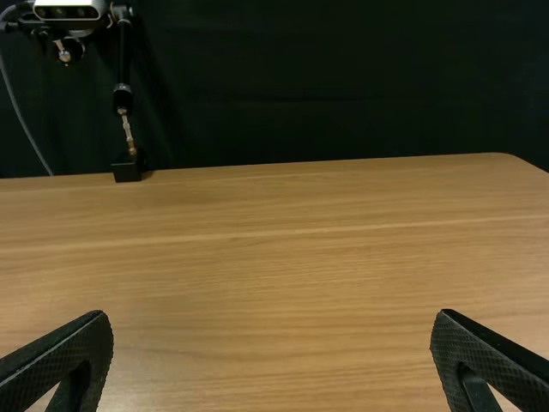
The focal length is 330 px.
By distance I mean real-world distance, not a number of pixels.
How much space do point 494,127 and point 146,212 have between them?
72.5cm

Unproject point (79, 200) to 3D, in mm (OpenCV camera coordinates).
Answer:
(-303, -11, 529)

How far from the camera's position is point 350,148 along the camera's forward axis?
28.84 inches

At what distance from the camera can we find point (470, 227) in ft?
1.38

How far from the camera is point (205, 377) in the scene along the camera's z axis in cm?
25.6

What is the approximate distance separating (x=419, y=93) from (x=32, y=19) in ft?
2.19

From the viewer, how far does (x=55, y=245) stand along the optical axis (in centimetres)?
42.1

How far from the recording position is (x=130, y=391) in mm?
248

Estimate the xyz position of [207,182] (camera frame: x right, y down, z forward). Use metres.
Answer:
(-0.105, -0.043, 0.566)

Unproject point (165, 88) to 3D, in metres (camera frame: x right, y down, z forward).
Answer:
(-0.211, -0.242, 0.674)

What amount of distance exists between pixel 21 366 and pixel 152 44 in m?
0.69

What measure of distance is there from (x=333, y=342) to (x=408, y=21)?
609 mm

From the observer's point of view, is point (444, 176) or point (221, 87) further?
point (221, 87)

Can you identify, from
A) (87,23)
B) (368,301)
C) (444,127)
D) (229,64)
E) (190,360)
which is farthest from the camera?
(444,127)

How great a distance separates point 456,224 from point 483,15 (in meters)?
0.45

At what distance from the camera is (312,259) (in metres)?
0.38

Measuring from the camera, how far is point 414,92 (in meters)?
0.68

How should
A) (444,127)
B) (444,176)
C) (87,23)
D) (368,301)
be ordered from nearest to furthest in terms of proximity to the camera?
(368,301) → (87,23) → (444,176) → (444,127)

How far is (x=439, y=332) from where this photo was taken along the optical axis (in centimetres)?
9.0

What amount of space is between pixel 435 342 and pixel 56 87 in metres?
0.78

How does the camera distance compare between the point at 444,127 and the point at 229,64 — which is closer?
the point at 229,64

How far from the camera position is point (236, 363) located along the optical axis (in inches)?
10.44

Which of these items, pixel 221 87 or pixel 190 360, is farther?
pixel 221 87
